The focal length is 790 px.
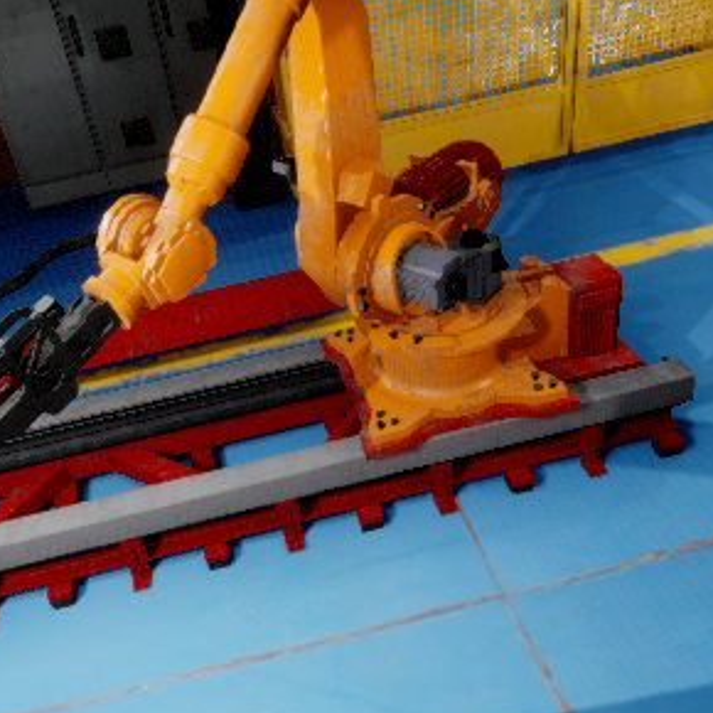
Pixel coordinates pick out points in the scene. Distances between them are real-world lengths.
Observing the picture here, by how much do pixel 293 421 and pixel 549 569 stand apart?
4.31 feet

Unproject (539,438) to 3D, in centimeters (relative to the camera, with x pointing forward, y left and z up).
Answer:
(333, -73, -34)

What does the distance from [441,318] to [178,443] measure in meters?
1.40

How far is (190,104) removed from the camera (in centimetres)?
629

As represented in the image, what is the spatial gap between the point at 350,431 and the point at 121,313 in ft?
5.87

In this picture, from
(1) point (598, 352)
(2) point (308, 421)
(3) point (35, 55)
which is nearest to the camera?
(1) point (598, 352)

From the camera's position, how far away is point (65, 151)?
6207 mm

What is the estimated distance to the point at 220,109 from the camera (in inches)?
78.2

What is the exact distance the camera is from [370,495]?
335cm

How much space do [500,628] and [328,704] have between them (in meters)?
0.67

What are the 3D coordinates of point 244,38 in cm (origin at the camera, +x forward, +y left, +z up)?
(200, 30, 82)

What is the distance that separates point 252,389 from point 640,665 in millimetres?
1933

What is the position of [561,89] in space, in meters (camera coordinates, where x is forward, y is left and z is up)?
(5.74, -1.41, 1.88)

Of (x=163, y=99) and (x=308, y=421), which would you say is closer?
(x=308, y=421)

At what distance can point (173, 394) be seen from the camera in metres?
3.54

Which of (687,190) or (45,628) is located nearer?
(45,628)

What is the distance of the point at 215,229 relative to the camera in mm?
5709

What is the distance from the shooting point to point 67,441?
3459mm

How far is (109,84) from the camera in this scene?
6.02 metres

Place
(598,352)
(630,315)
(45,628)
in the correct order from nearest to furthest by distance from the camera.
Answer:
(45,628), (598,352), (630,315)

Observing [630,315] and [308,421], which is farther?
[630,315]

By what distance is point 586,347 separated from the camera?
11.2 feet

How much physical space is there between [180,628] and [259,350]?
1.80m
